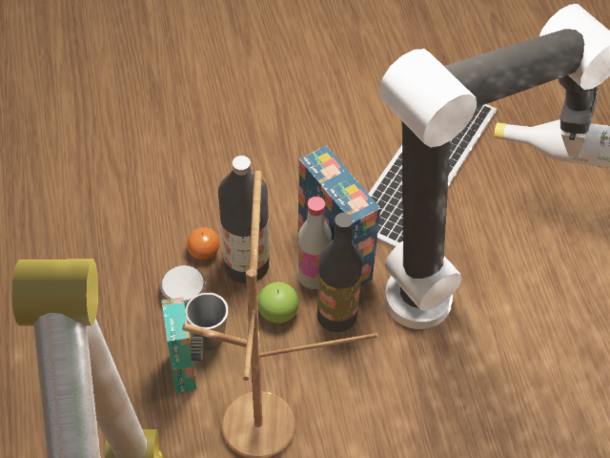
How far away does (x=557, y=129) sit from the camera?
1943mm

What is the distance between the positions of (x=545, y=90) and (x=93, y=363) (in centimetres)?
140.6

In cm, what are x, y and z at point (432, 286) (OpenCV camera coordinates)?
(22.5, 10.2, 190.3)

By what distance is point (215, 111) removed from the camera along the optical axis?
2328mm

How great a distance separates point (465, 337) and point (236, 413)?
45.1cm

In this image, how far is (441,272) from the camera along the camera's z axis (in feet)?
6.275

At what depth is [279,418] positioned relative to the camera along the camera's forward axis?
1889 mm

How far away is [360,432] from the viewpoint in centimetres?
189.0

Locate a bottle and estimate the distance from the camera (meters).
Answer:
[339,279], 1.862 meters

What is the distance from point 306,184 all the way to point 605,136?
0.542 metres

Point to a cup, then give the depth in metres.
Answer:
(208, 316), 1.989 metres

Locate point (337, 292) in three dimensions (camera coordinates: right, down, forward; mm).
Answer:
(58, 112, 1897)

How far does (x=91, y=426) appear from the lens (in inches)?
45.31

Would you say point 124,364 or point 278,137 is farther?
point 278,137

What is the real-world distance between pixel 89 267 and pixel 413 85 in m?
0.574

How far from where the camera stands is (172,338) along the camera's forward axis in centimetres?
178.5

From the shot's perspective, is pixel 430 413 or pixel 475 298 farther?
pixel 475 298

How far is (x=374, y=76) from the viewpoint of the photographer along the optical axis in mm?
2394

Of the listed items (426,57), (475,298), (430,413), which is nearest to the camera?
(426,57)
